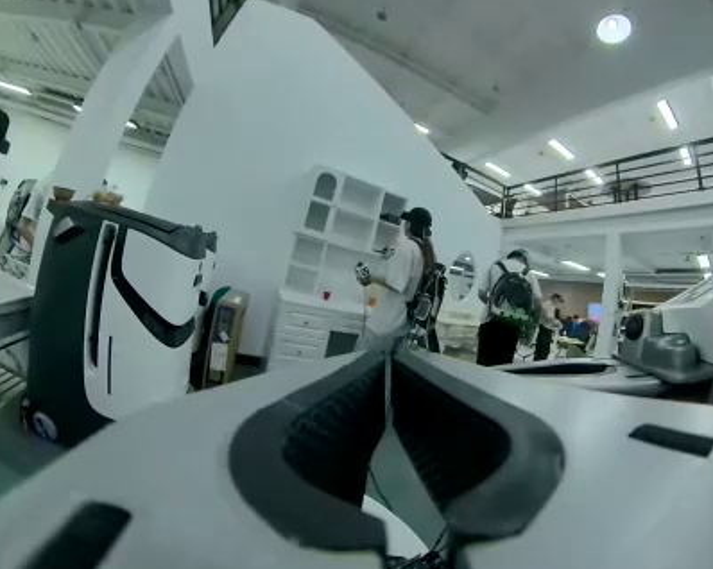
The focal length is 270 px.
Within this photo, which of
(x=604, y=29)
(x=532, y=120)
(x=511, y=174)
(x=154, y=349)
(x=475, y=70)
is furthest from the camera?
(x=511, y=174)

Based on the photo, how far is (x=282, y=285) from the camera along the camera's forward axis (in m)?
2.197

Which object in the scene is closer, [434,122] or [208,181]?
[208,181]

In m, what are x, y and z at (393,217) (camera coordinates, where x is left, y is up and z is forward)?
(-0.353, 0.644, 2.532)

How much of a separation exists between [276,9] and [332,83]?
1.137 m

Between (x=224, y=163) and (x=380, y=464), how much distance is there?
247.7 cm

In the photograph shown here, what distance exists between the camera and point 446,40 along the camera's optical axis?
3887 mm

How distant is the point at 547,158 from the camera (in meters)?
6.231

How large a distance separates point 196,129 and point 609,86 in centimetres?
727.9

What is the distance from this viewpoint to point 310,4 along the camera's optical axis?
373.3 cm

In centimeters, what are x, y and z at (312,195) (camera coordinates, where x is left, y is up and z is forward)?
(38.1, 73.5, 218.1)

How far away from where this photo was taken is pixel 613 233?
10.104ft

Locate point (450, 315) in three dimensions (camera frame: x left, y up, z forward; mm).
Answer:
(-1008, -365, 2870)

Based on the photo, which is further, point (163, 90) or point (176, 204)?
point (163, 90)

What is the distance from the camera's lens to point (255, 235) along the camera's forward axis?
2.234 meters

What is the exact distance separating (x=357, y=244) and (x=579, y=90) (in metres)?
6.155

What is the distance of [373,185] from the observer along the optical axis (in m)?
2.360

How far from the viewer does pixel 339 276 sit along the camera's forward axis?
8.168 feet

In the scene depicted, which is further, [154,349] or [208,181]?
[208,181]

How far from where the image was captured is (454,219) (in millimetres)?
2938

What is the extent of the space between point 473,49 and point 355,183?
483.1 centimetres

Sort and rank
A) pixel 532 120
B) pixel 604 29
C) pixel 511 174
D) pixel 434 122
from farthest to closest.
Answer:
pixel 511 174, pixel 434 122, pixel 532 120, pixel 604 29

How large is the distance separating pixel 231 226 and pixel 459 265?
2432 millimetres
